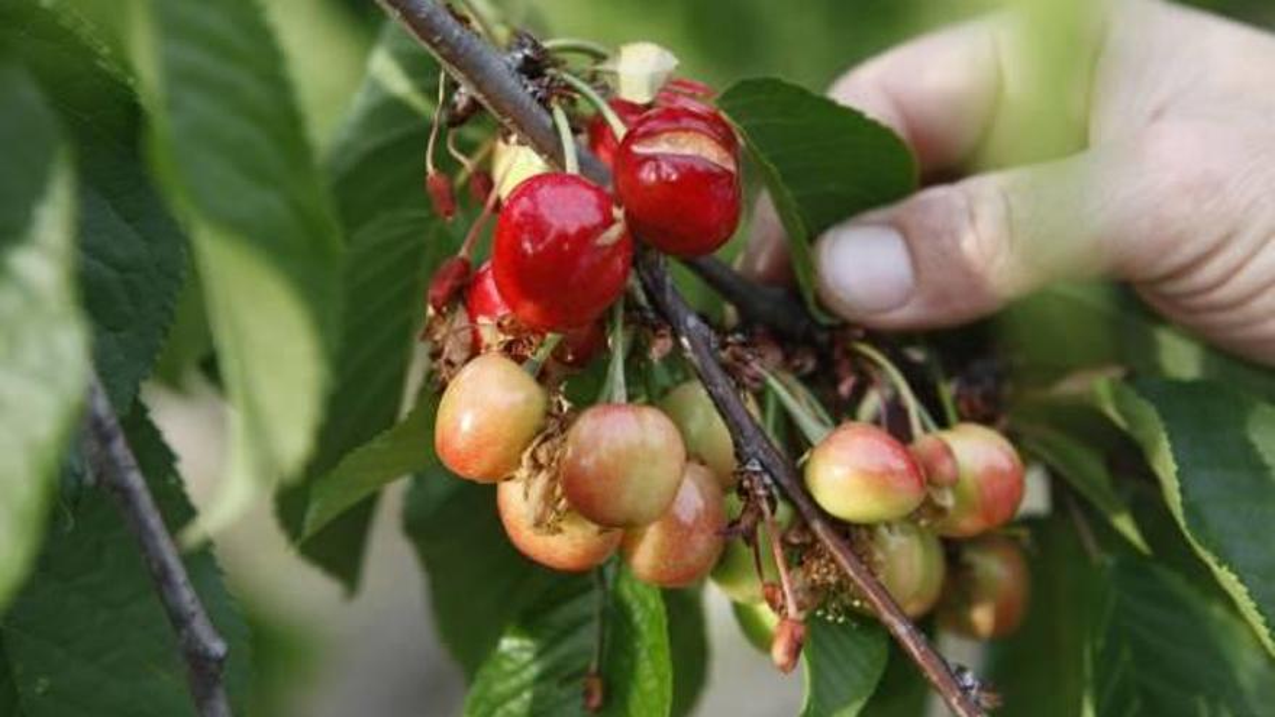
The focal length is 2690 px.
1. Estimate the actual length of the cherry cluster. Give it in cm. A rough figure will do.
That's around 12 cm.
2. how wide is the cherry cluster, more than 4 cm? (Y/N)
Y
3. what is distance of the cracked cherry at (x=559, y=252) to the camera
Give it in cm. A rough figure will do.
Close to 40 cm.
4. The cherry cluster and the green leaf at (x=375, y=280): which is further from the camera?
The green leaf is further.
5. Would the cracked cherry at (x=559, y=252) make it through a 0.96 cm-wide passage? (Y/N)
N
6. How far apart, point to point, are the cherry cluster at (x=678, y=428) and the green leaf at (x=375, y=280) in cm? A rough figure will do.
Roughly 9 cm in a straight line.
